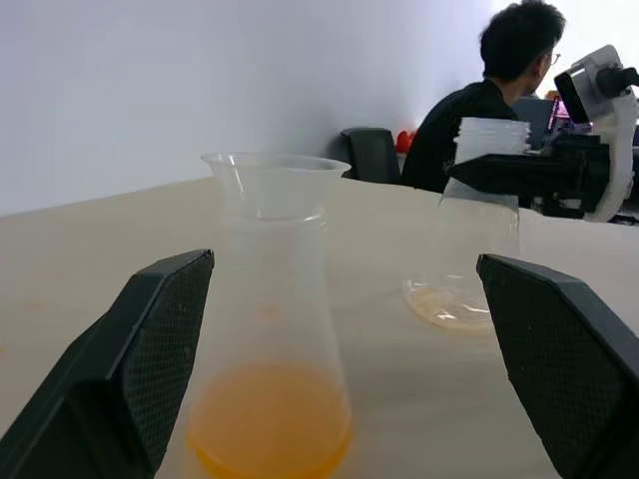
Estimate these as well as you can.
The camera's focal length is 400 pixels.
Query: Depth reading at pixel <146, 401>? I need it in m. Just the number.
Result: 0.064
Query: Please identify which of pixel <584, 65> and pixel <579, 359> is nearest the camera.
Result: pixel <579, 359>
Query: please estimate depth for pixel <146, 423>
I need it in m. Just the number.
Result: 0.064
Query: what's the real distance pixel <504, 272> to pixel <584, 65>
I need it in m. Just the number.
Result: 0.210
